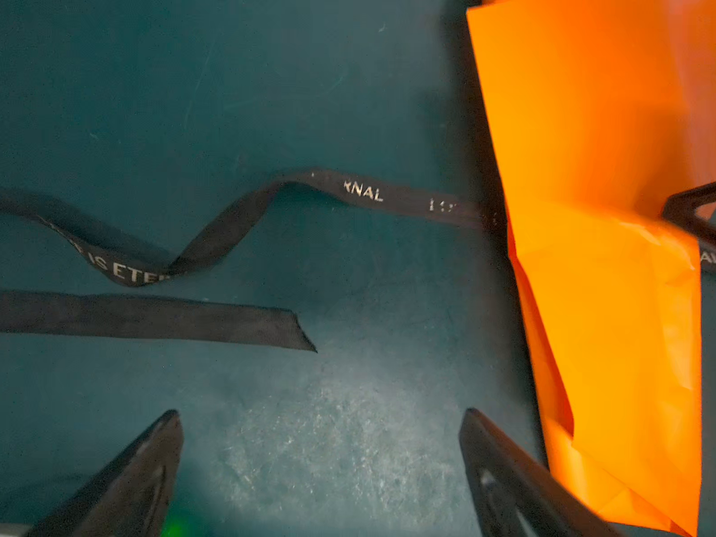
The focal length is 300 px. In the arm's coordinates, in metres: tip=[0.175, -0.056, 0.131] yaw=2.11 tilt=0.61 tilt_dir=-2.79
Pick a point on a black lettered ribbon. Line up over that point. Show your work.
Black lettered ribbon: at (220, 232)
Spot straight below the gripper: (293, 360)
Gap right in the image ≈ -0.054 m
Gap up in the image ≈ 0.086 m
Image right, in the arm's axes = (cos(yaw), sin(yaw)) = (cos(2.11), sin(2.11)) = (-0.513, 0.858)
Image up, in the arm's axes = (-sin(yaw), cos(yaw)) = (-0.858, -0.513)
Move = gap right * image right + gap up * image up = -0.054 * (-0.513, 0.858) + 0.086 * (-0.858, -0.513) = (-0.046, -0.090) m
Goal = tip + move = (0.175, -0.056) + (-0.046, -0.090) = (0.129, -0.146) m
Length of the move = sqrt((-0.046)^2 + (-0.090)^2) = 0.101 m
Already lined up (within 0.02 m)? 0.101 >= 0.02, so no
